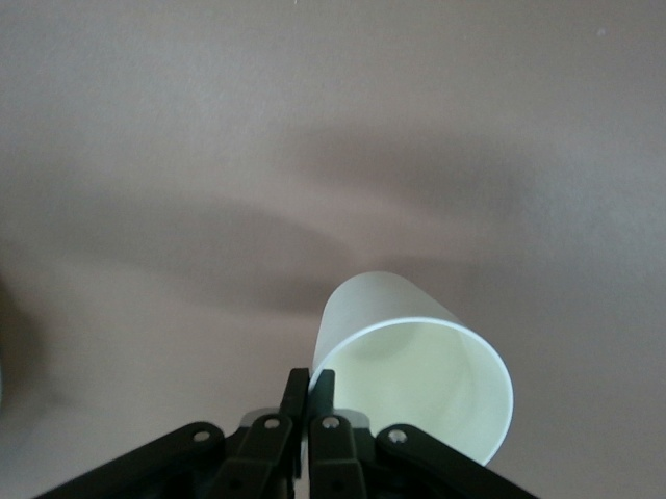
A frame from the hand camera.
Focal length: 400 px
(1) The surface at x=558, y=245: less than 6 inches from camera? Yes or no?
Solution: no
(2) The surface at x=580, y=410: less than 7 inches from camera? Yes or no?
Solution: no
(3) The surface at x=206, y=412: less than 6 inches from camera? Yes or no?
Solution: no
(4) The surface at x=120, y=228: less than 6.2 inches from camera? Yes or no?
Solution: no
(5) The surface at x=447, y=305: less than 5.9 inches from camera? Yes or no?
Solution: no
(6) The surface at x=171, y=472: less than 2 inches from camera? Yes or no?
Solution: no
